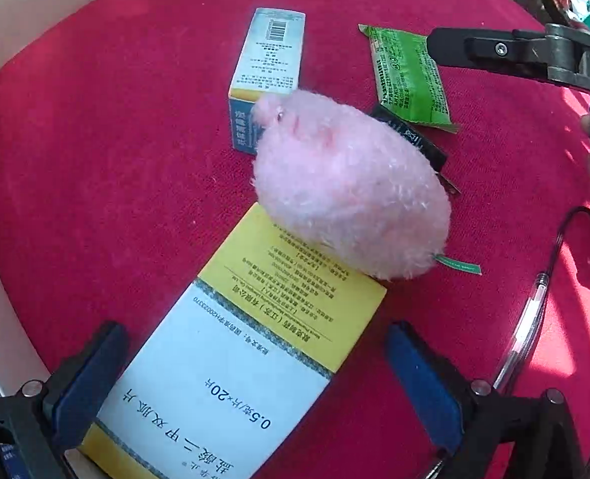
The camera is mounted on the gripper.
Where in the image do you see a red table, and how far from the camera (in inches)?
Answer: (85, 173), 5 inches
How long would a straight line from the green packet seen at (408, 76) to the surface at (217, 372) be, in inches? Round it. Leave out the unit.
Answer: 7
